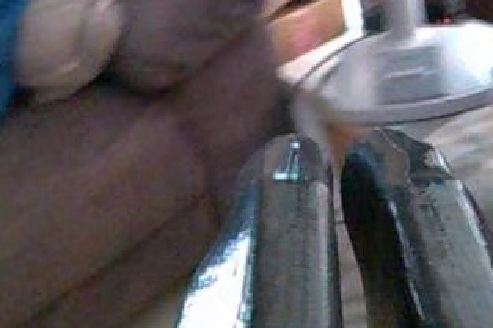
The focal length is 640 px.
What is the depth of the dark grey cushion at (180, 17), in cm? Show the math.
Actual size ≈ 21.0 cm
Edges: (128, 21), (259, 13)
Size in pixels = sqrt((259 - 128)^2 + (21 - 13)^2) = 131 px
Depth = focal length * actual size / size in pixels = 640 * 21.0 / 131 = 102.6 cm
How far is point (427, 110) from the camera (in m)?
0.909
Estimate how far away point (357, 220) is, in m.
0.090
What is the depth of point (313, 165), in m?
0.087
